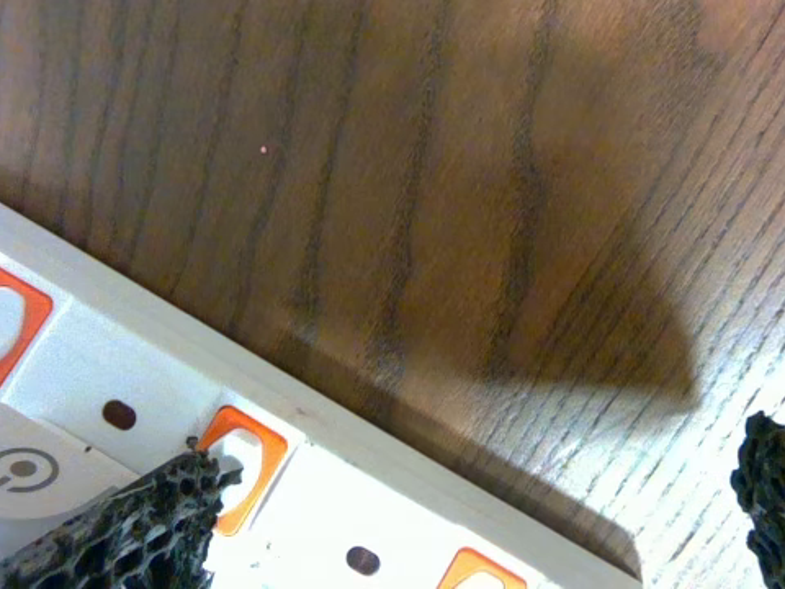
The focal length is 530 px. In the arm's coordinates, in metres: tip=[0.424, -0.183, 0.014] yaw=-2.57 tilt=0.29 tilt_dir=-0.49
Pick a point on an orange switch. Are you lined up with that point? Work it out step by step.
Orange switch: at (475, 563)
Spot straight below the gripper: (467, 433)
Offset right in the picture ≈ 0.004 m
Offset up in the picture ≈ -0.018 m
Picture right, in the arm's axes = (cos(yaw), sin(yaw)) = (cos(-2.57), sin(-2.57)) = (-0.841, -0.541)
Picture up, in the arm's axes = (-sin(yaw), cos(yaw)) = (0.541, -0.841)
Move = offset right × picture right + offset up × picture up = 0.004 × (-0.841, -0.541) + (-0.018) × (0.541, -0.841) = (-0.013, 0.013) m
New position = tip + move = (0.424, -0.183) + (-0.013, 0.013) = (0.411, -0.170) m
Distance to move = √((-0.013)² + 0.013²) = 0.018 m
Lined up (within 0.02 m)? 0.018 < 0.02, so yes
